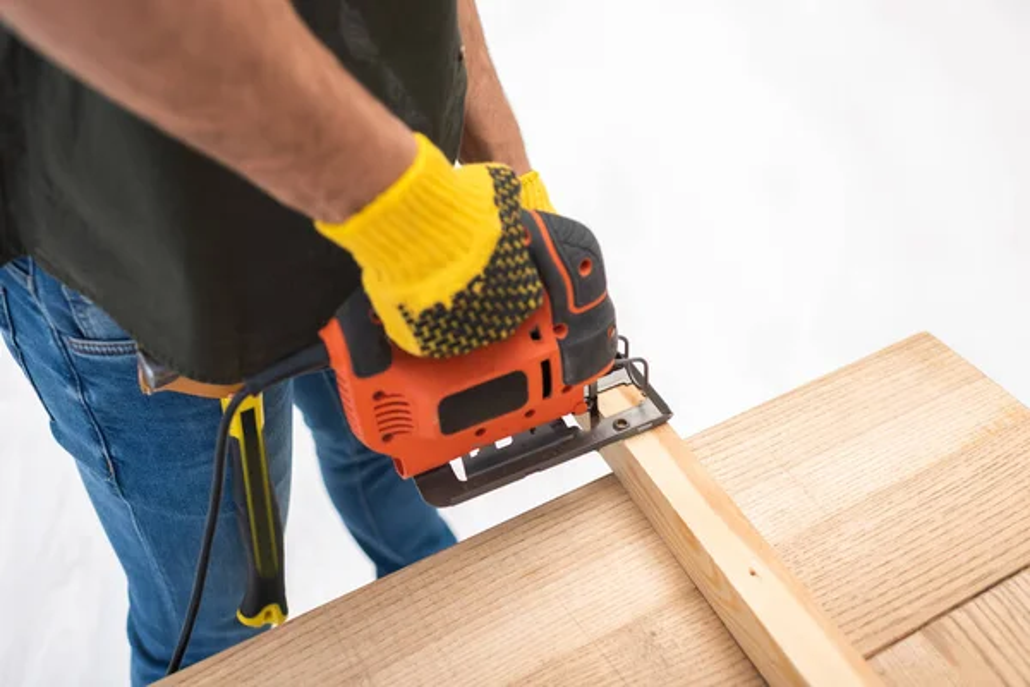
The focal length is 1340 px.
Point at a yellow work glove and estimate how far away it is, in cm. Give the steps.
Pixel: (445, 255)
Edge pixels: (416, 134), (481, 344)
Size in the image = √((481 − 416)² + (344 − 134)²) = 220 px
Real size ≈ 13.2 cm
Distance = focal length × real size / size in the image = 1340 × 13.2 / 220 = 80.4 cm
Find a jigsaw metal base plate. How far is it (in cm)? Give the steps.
Pixel: (548, 442)
Edge pixels: (424, 497), (654, 394)
Size in the image = √((654 − 424)² + (497 − 394)²) = 252 px
Real size ≈ 18.2 cm
Distance = focal length × real size / size in the image = 1340 × 18.2 / 252 = 96.8 cm
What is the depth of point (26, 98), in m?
0.79
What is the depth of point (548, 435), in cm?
97.8
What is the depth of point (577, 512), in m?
0.95
